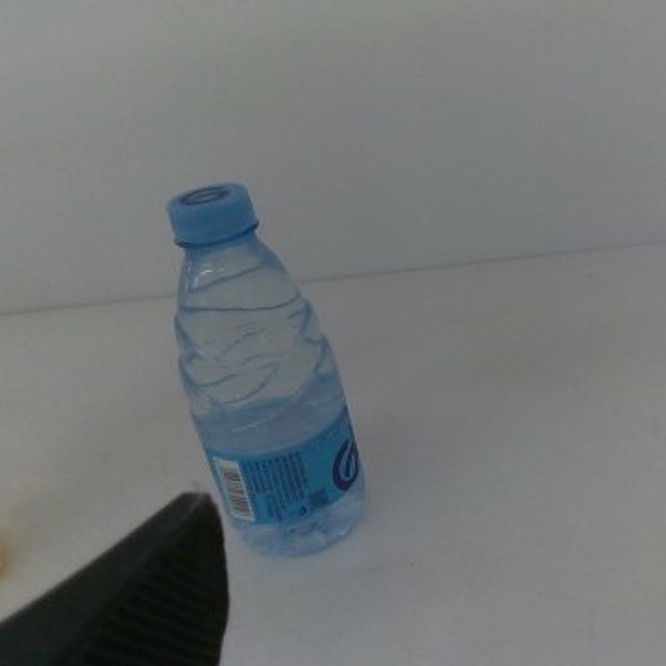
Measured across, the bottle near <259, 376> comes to 2.4 in.
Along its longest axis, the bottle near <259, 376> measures 6.5 in.
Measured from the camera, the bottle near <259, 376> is 13.3 in away.
